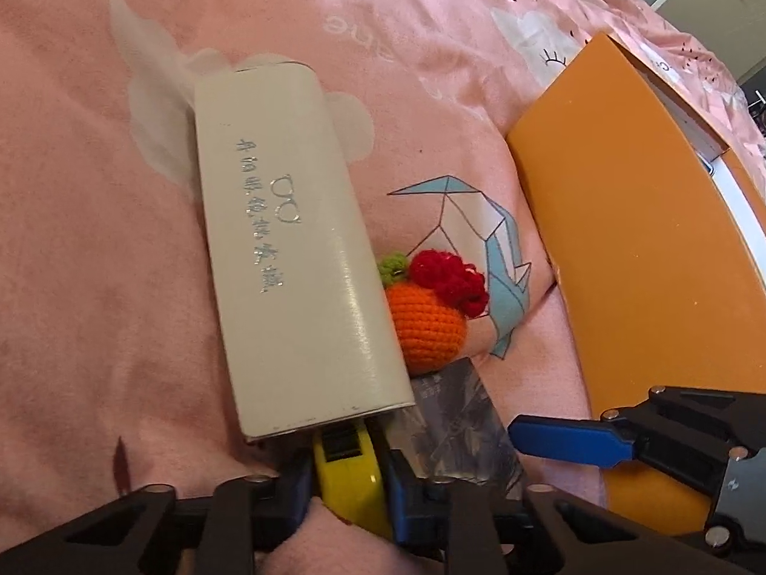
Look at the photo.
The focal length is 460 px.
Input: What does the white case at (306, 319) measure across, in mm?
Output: 56 millimetres
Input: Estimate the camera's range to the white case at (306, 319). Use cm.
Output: 14.6 centimetres
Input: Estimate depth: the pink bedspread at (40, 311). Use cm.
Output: 8.1 centimetres
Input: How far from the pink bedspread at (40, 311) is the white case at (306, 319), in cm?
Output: 8.3 centimetres
